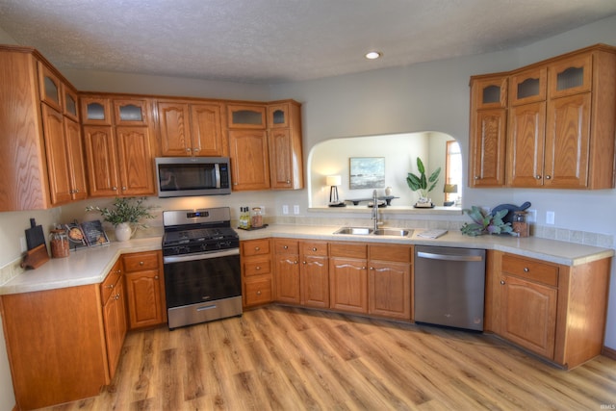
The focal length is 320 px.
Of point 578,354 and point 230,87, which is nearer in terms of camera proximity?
point 578,354

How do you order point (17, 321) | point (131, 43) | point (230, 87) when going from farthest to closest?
point (230, 87) → point (131, 43) → point (17, 321)

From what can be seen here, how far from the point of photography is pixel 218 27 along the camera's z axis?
2418mm

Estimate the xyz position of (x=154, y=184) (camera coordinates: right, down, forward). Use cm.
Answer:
(-160, -22, 334)

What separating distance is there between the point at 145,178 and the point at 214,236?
36.0 inches

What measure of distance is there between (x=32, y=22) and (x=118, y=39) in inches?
20.9

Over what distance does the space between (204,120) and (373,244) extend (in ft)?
7.31

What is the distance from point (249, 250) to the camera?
139 inches

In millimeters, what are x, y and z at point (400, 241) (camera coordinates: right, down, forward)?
(886, 340, 3053)

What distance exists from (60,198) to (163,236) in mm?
1214

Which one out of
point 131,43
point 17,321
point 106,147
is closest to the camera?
point 17,321

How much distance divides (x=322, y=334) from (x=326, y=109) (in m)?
2.48

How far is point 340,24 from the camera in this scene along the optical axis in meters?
2.43

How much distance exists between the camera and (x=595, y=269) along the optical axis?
242 centimetres

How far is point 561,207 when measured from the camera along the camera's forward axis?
109 inches

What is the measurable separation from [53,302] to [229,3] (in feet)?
7.53

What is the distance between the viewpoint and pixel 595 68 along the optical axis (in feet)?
7.48

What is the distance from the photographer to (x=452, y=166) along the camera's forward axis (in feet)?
24.7

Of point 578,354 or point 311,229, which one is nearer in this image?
point 578,354

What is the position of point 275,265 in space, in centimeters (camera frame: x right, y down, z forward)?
(-37, 68, 362)

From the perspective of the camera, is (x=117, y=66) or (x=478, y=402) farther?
(x=117, y=66)

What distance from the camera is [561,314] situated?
7.65 feet

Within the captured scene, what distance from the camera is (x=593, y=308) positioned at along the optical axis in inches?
96.7
